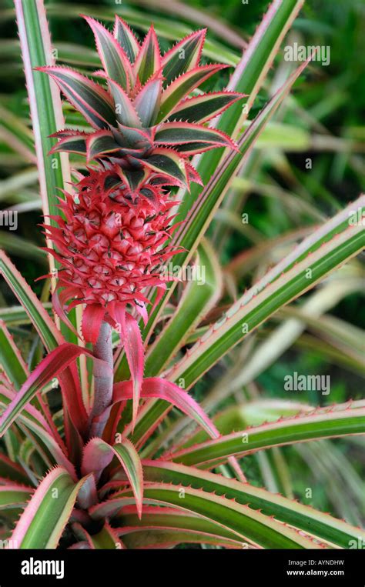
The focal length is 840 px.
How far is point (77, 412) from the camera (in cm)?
73.7
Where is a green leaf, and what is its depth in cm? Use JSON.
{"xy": [215, 513], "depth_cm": 67.7}
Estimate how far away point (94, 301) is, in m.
0.65
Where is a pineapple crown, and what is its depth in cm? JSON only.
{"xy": [143, 105], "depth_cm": 61.7}
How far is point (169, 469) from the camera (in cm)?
72.3
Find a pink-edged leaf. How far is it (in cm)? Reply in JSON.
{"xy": [170, 528], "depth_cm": 72.3}
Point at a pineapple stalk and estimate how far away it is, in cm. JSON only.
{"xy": [102, 379], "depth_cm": 69.0}
